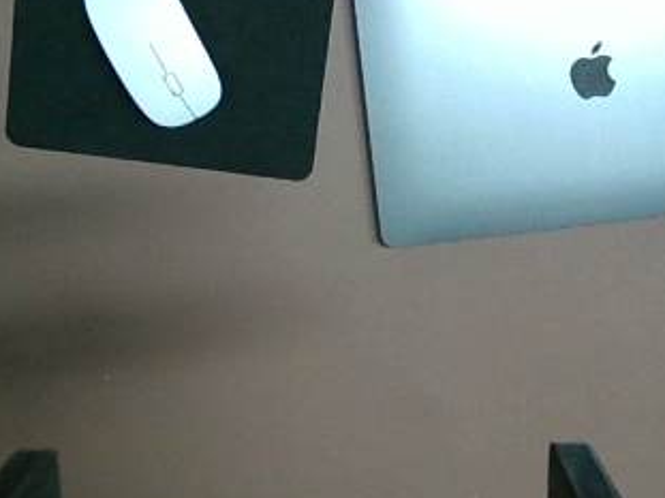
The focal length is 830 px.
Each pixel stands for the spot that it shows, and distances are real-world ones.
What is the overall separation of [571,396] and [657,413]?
6.5 centimetres

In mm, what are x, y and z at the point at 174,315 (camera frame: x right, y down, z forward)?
(-109, 45, 589)

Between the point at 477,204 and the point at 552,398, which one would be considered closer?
the point at 477,204

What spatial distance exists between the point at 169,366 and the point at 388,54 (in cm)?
26.5

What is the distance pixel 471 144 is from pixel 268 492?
0.291 metres

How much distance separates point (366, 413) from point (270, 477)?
0.277ft

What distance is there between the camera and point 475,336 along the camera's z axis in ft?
1.947

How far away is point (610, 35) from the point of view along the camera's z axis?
53.3 cm

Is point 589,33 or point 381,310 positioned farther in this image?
point 381,310

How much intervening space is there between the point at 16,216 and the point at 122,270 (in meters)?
0.080

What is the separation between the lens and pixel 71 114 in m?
0.551

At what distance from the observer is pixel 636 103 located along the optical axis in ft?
1.787

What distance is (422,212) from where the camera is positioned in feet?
1.853

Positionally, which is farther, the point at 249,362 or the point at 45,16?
the point at 249,362

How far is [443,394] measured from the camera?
60.5 centimetres

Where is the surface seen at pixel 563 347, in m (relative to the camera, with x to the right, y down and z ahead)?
(0.165, 0.069, 0.596)

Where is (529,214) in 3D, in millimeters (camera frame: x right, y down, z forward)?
(135, -24, 565)

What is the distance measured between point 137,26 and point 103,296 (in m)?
0.188

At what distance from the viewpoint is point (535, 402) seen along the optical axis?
1.991ft

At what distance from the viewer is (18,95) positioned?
0.548 meters

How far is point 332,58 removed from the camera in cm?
54.2
